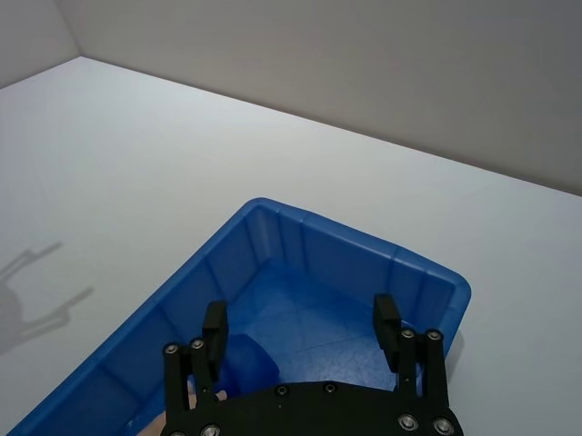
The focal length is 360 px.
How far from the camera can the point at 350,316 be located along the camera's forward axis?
29.1cm

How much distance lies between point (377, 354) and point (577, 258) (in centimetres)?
20.3

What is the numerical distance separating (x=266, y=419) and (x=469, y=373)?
0.212 metres

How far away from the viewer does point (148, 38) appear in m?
0.633

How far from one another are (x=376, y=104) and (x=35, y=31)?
0.716 meters

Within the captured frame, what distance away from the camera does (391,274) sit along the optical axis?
256mm

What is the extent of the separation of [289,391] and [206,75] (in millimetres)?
593

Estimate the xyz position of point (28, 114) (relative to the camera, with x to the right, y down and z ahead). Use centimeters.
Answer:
(-45.5, -18.1, 61.9)

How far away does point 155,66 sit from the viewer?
2.208 ft

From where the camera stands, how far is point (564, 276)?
11.84 inches

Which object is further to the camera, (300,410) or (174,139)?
(174,139)

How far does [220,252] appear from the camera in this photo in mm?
278

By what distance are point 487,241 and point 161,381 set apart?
30.8cm

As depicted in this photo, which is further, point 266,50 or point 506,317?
point 266,50

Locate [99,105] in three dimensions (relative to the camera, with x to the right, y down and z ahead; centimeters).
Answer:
(-32.6, -19.4, 61.1)

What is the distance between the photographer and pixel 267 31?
474mm

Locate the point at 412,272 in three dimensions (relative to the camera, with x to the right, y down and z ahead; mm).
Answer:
(83, 36, 242)

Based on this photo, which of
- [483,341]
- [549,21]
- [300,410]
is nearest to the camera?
[300,410]

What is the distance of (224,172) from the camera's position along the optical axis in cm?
45.2

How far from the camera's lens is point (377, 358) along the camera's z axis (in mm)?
266

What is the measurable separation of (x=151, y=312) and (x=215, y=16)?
44.7 cm

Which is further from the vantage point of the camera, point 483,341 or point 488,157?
point 488,157

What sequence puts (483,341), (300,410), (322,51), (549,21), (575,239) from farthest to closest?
(322,51), (575,239), (549,21), (483,341), (300,410)
